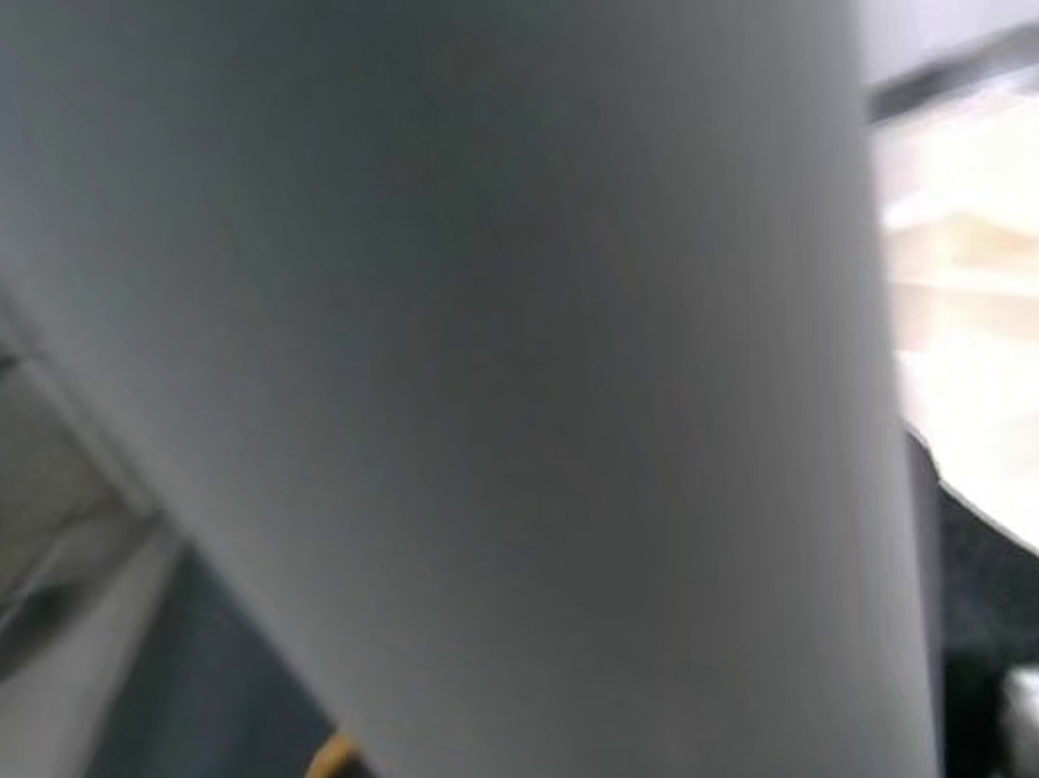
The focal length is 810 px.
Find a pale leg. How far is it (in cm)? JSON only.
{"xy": [560, 400], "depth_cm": 5.2}
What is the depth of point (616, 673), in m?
0.06
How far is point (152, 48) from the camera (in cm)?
4.1
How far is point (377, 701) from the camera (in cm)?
6.9
